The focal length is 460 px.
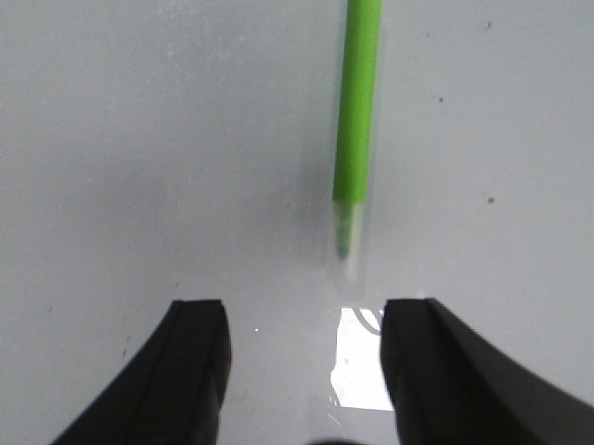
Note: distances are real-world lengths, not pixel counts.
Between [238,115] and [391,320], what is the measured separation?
0.502 ft

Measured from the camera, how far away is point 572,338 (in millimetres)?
225

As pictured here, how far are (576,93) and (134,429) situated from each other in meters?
0.242

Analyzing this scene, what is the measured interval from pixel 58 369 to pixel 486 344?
21.6 centimetres

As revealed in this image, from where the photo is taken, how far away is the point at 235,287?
0.229 meters

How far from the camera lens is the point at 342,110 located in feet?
0.741

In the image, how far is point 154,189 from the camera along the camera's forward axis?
0.229m

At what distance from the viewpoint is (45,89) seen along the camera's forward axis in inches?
9.06

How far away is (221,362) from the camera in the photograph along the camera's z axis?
4.03 inches

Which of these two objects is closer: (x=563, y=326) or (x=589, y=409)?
(x=589, y=409)

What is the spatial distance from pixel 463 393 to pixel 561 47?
20.9cm

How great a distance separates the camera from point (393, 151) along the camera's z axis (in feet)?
0.746

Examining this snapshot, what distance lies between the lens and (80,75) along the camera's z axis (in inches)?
9.05

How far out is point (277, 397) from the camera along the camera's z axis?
8.99 inches

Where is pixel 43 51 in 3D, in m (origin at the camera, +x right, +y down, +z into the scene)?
(-0.125, -0.080, 0.230)

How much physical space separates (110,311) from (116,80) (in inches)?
4.54

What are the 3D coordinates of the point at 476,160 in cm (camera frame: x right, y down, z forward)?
(9.0, -2.5, 22.6)

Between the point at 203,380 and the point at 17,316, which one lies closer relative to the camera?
the point at 203,380

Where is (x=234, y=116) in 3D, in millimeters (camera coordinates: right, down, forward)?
(-30, -48, 229)

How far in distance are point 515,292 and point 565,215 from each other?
0.045m
